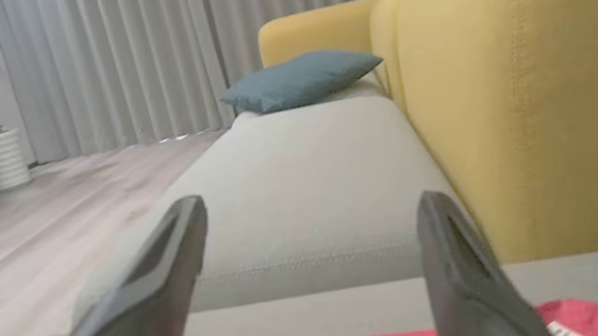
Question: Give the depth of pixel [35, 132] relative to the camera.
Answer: 405 centimetres

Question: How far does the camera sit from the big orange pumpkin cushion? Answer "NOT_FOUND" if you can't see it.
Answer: NOT_FOUND

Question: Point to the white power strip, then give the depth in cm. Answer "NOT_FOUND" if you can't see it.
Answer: NOT_FOUND

